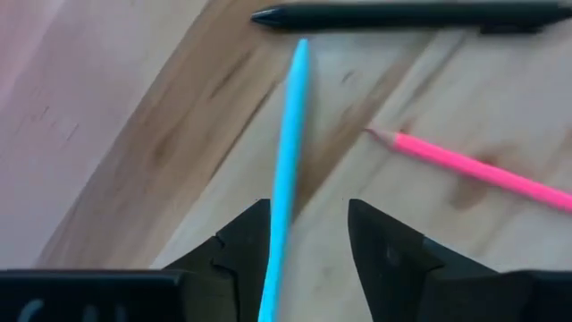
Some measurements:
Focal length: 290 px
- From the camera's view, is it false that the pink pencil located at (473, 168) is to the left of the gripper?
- Yes
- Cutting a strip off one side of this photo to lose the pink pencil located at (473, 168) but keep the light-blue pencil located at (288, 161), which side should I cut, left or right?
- Right
